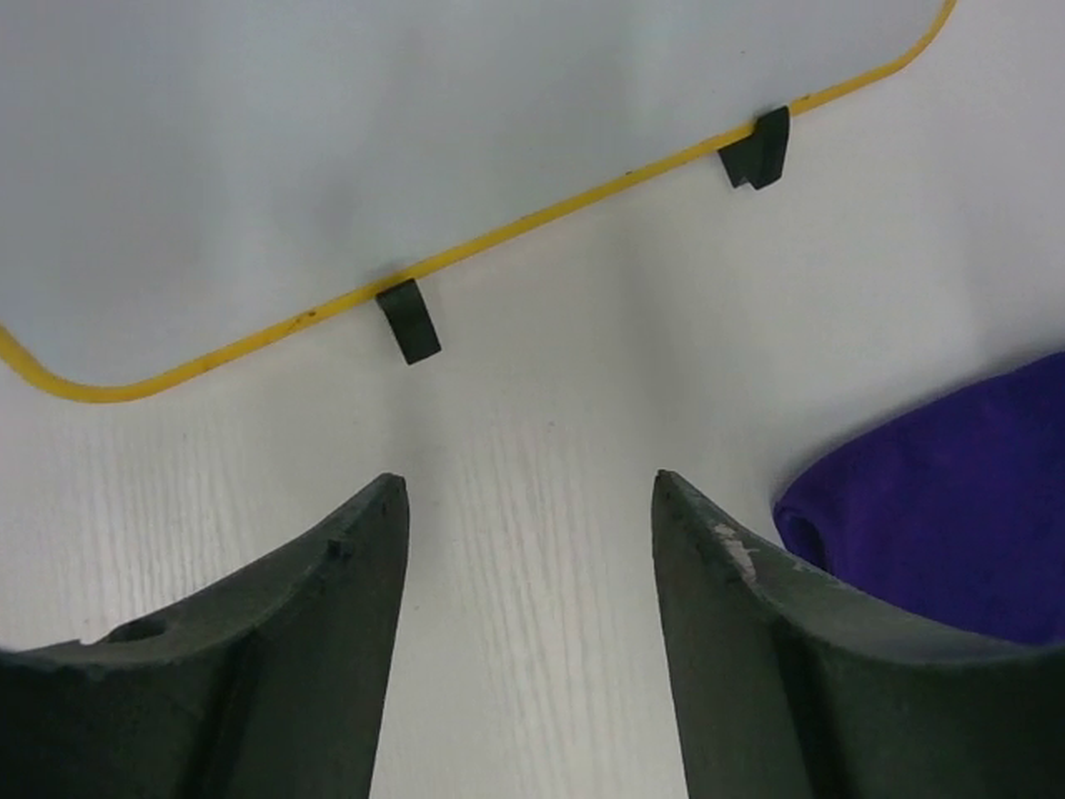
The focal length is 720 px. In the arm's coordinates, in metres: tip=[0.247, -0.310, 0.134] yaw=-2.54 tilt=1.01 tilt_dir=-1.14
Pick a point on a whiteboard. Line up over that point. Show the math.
Whiteboard: pixel (165, 167)
Going straight down, the gripper lands at: (447, 485)
Gap right in the picture ~ -0.081 m
Gap up in the picture ~ 0.077 m
Picture right, in the arm's axes = (cos(yaw), sin(yaw)) = (cos(-2.54), sin(-2.54)) = (-0.824, -0.566)
Picture up, in the arm's axes = (-sin(yaw), cos(yaw)) = (0.566, -0.824)
Move = gap right * picture right + gap up * picture up = -0.081 * (-0.824, -0.566) + 0.077 * (0.566, -0.824) = (0.110, -0.018) m
New position = tip + move = (0.247, -0.310) + (0.110, -0.018) = (0.357, -0.328) m
Length of the move = sqrt(0.110**2 + (-0.018)**2) = 0.111 m
Lined up before the move (within 0.02 m)? 0.111 >= 0.02, so no
